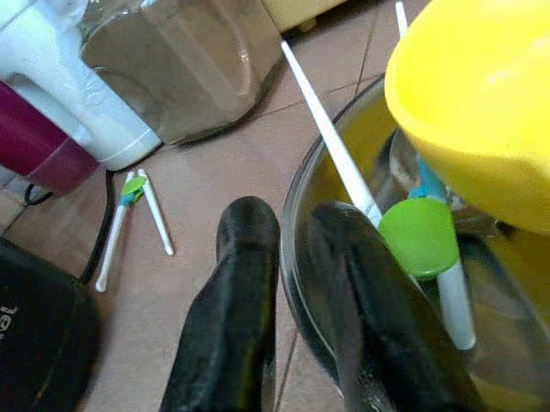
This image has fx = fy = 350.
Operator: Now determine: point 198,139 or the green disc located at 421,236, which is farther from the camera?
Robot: Point 198,139
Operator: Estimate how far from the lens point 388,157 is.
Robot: 148 millimeters
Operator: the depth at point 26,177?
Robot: 394 millimeters
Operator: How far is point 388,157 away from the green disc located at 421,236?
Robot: 51 millimeters
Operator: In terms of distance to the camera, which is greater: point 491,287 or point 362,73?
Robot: Point 362,73
